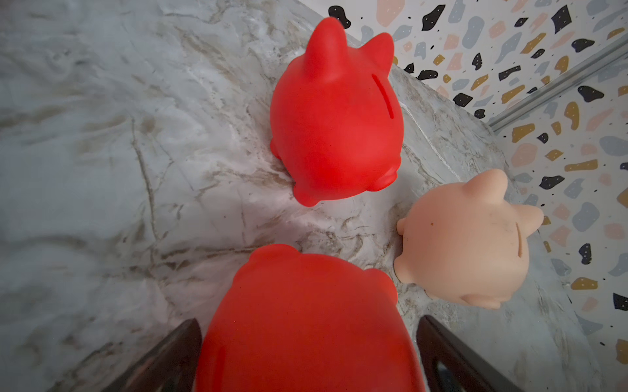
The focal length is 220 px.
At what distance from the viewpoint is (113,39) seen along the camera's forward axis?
0.580 feet

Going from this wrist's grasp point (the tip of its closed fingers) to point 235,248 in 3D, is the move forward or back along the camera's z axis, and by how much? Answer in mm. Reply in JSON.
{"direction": "forward", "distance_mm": 71}

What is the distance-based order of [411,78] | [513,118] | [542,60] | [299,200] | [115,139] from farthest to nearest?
[513,118] > [542,60] > [411,78] > [299,200] > [115,139]

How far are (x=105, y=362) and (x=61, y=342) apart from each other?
0.072ft

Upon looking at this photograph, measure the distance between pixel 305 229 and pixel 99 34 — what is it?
21.9 centimetres

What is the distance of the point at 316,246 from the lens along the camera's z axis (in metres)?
0.203

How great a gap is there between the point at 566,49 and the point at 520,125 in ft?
0.584

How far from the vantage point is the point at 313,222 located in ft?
0.690

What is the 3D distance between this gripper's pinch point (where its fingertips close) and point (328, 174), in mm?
97

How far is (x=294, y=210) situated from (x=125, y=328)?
0.133 m

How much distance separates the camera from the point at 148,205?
5.84 inches

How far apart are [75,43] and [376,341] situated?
26.3 centimetres

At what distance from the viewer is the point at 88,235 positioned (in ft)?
0.420

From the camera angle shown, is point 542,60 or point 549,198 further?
point 549,198

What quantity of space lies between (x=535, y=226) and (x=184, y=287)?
29.6cm

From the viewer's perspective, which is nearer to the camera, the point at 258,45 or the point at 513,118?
the point at 258,45

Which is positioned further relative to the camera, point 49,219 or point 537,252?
point 537,252

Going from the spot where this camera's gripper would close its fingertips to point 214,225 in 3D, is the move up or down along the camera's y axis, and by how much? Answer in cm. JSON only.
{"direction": "up", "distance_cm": 3.5}

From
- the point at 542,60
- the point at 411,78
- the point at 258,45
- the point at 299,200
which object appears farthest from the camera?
the point at 542,60

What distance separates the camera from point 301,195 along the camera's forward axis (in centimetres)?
20.2

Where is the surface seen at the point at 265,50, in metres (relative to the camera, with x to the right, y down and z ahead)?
(-0.053, -0.173, 0.265)

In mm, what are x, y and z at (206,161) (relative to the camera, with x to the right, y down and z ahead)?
(-84, -32, 179)

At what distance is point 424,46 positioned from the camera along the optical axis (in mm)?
457

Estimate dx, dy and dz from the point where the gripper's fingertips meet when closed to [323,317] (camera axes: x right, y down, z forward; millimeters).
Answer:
(5, -11, -12)

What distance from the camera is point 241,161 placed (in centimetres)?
19.5

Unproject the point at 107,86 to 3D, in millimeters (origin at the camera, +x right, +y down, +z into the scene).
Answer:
(-149, -80, 162)

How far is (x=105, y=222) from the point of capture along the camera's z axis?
13.4 cm
